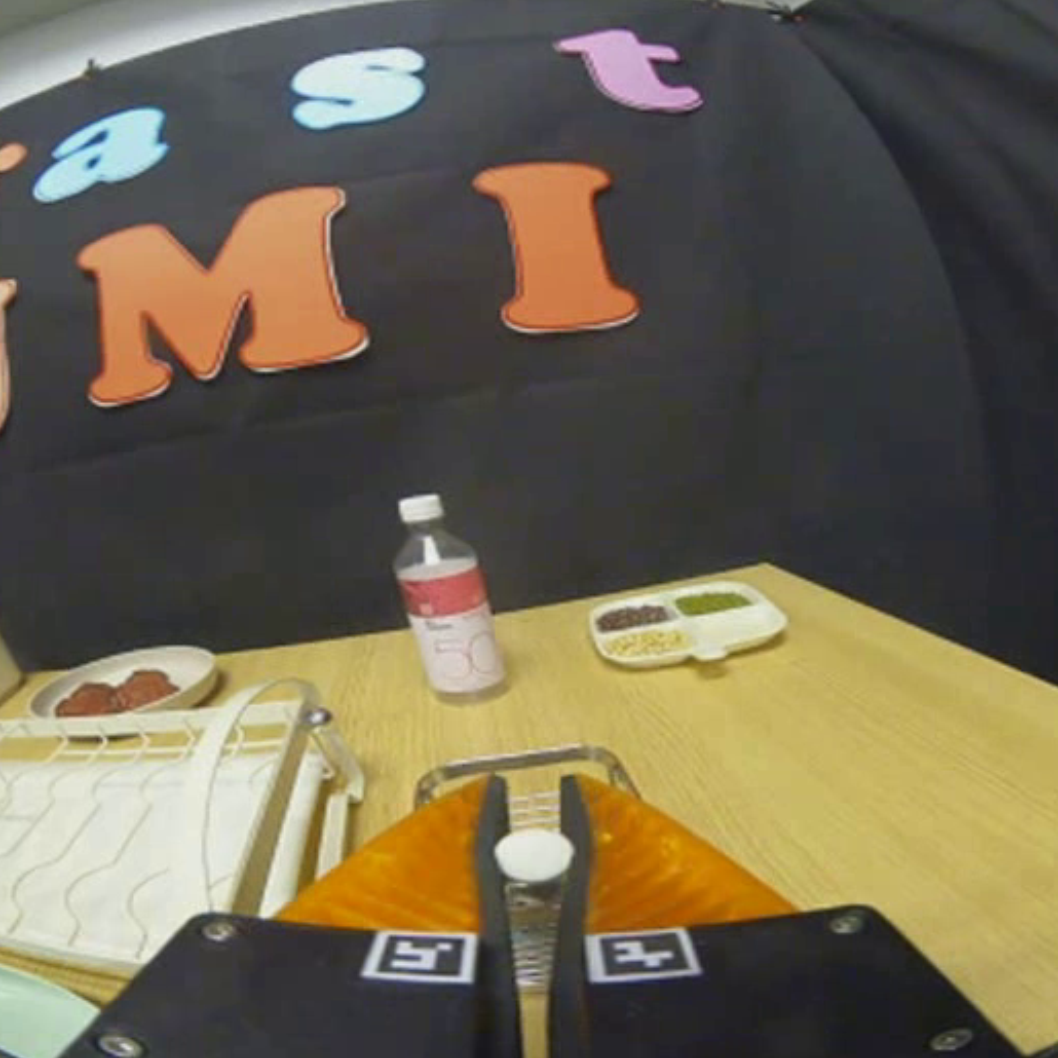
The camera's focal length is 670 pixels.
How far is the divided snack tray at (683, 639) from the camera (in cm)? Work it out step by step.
True size ≈ 16.3 cm
Edges: (591, 634), (781, 613)
Size in the image = √((781 − 591)² + (634 − 613)²) = 191 px
Depth = focal length × true size ÷ size in the image = 670 × 16.3 ÷ 191 = 57.2 cm
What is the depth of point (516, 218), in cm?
65.6
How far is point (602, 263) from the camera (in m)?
0.68
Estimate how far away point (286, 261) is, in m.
0.64
